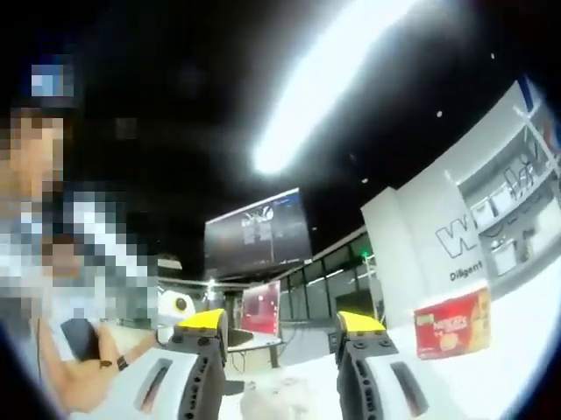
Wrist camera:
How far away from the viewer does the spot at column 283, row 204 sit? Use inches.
32.4
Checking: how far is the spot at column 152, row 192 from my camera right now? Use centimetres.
233.6
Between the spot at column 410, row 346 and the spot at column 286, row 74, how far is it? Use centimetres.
207.5
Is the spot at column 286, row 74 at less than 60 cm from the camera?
No.
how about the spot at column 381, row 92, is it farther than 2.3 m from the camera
No.
